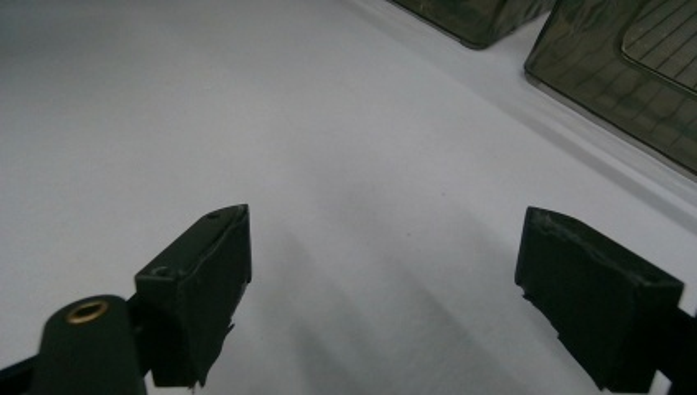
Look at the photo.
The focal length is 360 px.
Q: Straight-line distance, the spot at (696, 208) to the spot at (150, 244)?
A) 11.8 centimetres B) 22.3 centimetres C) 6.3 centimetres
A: B) 22.3 centimetres
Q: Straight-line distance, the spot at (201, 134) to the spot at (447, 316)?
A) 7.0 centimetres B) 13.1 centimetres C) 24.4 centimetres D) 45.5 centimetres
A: B) 13.1 centimetres
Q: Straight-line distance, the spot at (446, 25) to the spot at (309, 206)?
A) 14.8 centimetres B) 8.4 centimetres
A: A) 14.8 centimetres
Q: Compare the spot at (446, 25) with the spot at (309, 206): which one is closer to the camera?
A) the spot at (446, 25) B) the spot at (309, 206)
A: B) the spot at (309, 206)
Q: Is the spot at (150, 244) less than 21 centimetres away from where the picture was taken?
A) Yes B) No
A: A) Yes
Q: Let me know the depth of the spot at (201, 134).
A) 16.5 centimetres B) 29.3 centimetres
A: A) 16.5 centimetres
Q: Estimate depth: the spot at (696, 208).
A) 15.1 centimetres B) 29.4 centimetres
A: A) 15.1 centimetres
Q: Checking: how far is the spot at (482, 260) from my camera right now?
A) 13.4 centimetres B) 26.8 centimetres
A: A) 13.4 centimetres
